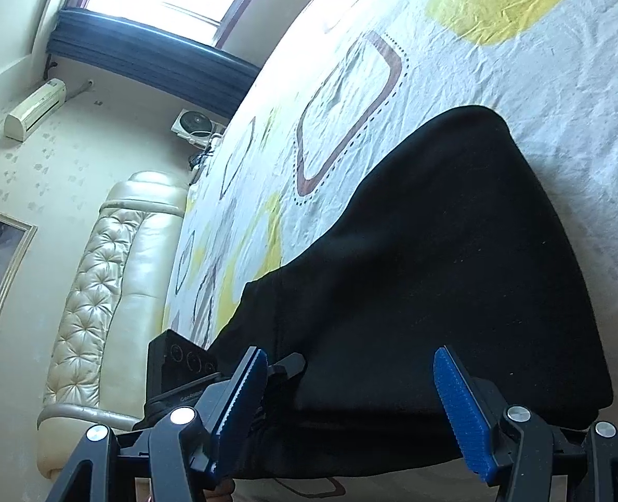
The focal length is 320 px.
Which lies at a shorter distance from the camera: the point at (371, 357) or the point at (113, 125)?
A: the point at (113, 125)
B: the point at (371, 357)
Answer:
B
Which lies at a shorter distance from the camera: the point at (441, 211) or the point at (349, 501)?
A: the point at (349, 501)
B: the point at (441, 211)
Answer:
B
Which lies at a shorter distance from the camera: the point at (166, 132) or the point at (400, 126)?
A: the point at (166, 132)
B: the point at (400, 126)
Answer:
B
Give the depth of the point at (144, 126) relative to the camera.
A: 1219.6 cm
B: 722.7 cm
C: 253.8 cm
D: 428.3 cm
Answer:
C
